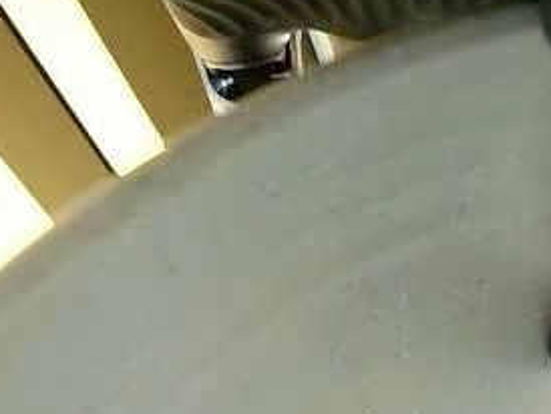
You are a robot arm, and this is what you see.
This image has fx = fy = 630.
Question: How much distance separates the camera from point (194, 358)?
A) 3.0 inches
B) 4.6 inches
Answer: A

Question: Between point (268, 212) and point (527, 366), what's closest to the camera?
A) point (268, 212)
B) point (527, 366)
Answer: A

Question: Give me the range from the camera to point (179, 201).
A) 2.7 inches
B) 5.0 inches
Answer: A

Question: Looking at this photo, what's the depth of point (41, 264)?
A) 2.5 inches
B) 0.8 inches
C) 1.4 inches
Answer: A

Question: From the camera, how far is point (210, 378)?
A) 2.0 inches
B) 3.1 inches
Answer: B

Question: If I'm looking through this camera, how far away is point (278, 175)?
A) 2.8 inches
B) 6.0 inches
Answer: A

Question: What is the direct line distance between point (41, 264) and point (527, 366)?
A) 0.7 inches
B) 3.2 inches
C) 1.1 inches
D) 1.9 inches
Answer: B

